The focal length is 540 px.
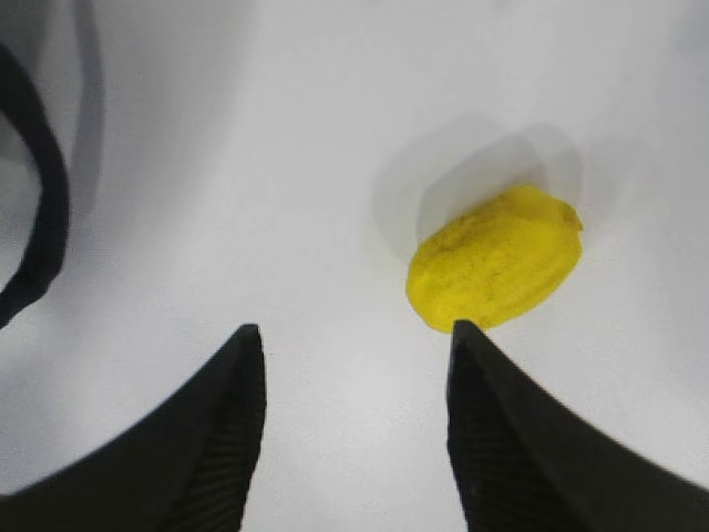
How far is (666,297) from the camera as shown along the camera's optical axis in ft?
0.781

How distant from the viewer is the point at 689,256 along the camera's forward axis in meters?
0.232

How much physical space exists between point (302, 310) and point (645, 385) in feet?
0.532

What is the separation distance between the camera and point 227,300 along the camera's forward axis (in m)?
0.272

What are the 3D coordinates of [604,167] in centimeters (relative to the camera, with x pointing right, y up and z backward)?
(10.3, 3.2, -22.8)

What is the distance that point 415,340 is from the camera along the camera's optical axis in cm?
26.2

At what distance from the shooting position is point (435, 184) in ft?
0.791

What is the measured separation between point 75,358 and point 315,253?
0.484 feet

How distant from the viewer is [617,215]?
0.232 meters

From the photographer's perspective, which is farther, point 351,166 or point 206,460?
point 351,166

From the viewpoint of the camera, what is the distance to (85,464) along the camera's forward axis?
69 mm

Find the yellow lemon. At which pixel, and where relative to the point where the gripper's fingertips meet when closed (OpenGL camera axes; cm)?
(495, 274), offset (5.3, 1.5, -8.1)

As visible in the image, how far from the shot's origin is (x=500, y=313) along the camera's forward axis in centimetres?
20.7

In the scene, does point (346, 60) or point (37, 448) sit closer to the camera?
point (346, 60)

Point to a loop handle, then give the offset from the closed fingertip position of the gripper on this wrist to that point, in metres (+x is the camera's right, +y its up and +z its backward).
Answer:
[43,223], offset (-0.155, 0.037, -0.153)

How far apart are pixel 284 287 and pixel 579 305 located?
0.137m

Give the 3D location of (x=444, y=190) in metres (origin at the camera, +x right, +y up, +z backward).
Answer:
(0.039, 0.025, -0.241)

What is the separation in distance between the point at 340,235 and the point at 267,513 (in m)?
0.167

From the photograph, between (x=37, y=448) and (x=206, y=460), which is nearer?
(x=206, y=460)
